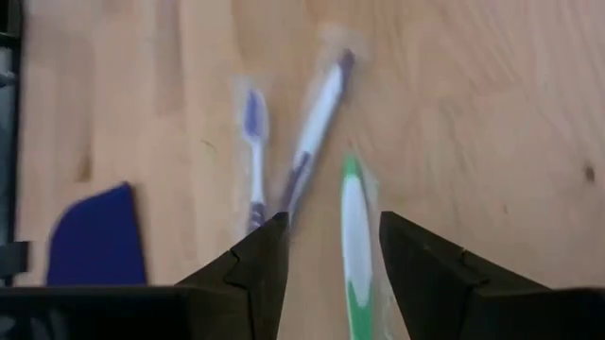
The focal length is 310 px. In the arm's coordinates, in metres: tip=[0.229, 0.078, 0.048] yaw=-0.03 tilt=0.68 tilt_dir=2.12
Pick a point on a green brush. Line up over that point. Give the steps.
Green brush: at (355, 241)
Spot straight below the gripper: (362, 225)
Gap right in the picture ≈ -0.004 m
Gap up in the picture ≈ -0.008 m
Picture right, in the arm's axes = (cos(yaw), sin(yaw)) = (cos(-0.03), sin(-0.03)) = (1.000, -0.030)
Picture up, in the arm's axes = (-sin(yaw), cos(yaw)) = (0.030, 1.000)
Move = gap right * picture right + gap up * picture up = -0.004 * (1.000, -0.030) + (-0.008) * (0.030, 1.000) = (-0.004, -0.008) m
Goal = tip + move = (0.229, 0.078) + (-0.004, -0.008) = (0.225, 0.070) m
Length of the move = sqrt((-0.004)^2 + (-0.008)^2) = 0.009 m
Lined up before moving (within 0.02 m)? 0.009 < 0.02, so yes
